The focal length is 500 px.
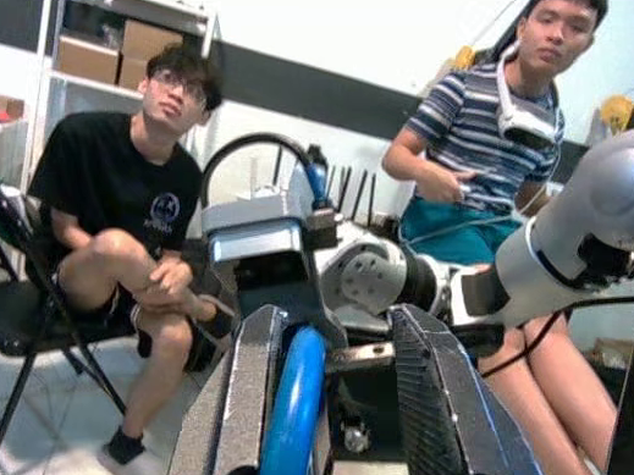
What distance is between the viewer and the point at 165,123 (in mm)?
1211

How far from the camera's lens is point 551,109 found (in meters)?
1.39

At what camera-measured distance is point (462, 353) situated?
0.277 ft

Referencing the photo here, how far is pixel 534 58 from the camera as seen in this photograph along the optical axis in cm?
129.3

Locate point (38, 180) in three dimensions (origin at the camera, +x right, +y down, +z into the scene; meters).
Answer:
(-0.675, -0.139, 1.186)

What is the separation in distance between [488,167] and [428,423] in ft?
4.80

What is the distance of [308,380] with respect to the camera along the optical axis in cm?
7.7

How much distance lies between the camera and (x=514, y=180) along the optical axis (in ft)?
4.82

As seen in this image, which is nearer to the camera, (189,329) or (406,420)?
(406,420)

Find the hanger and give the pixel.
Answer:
(287,437)

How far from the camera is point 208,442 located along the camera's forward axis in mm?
69

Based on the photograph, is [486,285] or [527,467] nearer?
[527,467]

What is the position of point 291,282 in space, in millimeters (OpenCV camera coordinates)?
(-13, 22, 237)

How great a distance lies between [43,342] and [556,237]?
44.88 inches

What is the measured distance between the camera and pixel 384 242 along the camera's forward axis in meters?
0.38

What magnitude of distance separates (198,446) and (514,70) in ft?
4.88

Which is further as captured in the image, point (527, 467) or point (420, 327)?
point (420, 327)

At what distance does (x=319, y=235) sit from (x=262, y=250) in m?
0.03
